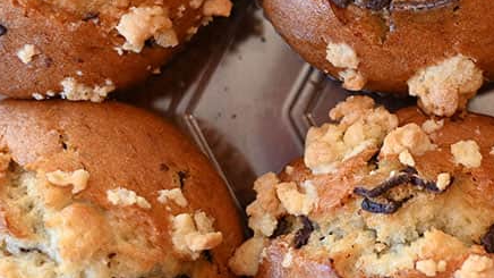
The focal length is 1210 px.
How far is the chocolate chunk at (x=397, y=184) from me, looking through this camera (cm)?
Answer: 29.1
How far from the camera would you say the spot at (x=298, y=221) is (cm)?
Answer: 30.1
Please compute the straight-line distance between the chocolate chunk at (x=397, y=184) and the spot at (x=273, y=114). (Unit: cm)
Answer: 6.9
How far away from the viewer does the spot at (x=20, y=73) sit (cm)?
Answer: 29.9
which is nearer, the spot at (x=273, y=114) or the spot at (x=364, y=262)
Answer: spot at (x=364, y=262)
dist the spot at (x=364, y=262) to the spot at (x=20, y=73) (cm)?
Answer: 9.7
